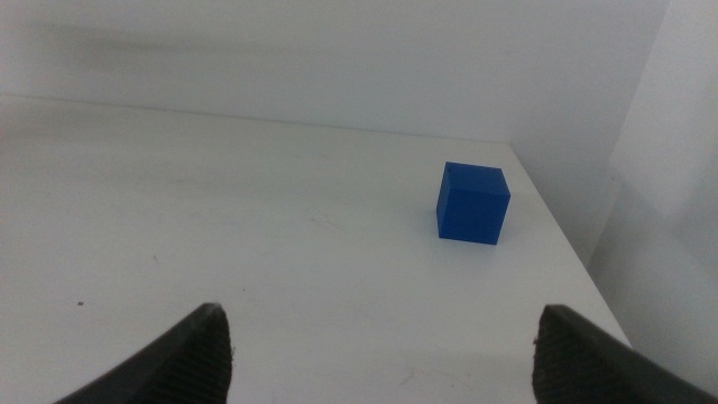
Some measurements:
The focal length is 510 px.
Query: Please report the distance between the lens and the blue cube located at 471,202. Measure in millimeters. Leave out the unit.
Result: 431
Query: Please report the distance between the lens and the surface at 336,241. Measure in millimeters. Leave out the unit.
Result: 428
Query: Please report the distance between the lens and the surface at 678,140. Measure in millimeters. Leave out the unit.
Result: 551
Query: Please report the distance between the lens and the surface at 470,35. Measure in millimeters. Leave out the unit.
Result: 603
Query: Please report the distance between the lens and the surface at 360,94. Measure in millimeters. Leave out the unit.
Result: 638
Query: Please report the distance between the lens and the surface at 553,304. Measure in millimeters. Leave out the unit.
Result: 394
